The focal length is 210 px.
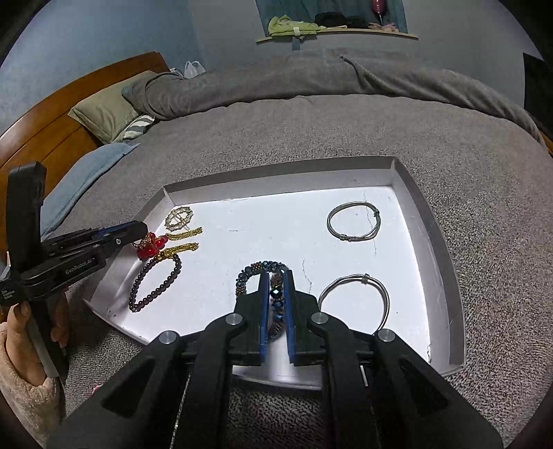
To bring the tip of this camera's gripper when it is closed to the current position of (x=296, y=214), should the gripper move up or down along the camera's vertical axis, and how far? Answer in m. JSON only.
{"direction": "up", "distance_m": 0.049}

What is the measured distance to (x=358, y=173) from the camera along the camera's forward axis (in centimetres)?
20.1

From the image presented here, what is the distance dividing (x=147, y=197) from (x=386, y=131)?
0.429 meters

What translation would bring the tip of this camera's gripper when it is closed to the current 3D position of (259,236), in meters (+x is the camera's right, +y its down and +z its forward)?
(-0.014, -0.028, 0.067)

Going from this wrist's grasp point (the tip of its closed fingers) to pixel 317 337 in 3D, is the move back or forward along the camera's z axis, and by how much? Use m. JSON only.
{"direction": "back", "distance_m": 0.061}

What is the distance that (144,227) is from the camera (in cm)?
19.8

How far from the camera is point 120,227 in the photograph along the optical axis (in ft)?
0.583

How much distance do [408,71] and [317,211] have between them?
62.3cm

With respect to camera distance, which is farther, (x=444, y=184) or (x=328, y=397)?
(x=444, y=184)

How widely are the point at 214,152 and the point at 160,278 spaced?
0.278 metres

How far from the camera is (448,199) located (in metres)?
0.165

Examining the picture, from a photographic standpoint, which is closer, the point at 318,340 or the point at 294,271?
the point at 318,340

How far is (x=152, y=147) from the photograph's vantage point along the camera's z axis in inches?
22.39

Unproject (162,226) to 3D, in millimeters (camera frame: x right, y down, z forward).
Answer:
(-148, -1, 255)

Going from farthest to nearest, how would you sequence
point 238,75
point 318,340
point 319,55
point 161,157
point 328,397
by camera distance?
point 319,55 → point 238,75 → point 161,157 → point 318,340 → point 328,397

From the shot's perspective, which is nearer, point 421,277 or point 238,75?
point 421,277

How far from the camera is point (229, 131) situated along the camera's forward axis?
1.517 feet

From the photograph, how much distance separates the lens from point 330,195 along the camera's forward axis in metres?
0.212

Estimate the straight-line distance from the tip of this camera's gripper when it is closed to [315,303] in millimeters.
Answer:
46

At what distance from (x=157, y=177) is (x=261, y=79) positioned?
0.511 metres

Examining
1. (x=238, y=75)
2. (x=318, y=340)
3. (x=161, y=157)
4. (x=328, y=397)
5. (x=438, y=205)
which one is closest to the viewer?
(x=328, y=397)

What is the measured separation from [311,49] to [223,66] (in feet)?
3.127

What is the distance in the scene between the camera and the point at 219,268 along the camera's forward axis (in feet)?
0.591

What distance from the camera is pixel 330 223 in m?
0.184

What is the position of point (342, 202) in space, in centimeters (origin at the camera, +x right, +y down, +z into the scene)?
(6.7, -2.4, 19.9)

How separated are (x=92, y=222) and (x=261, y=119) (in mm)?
462

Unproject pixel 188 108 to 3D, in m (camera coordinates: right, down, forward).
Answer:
(-0.366, -0.502, 0.755)
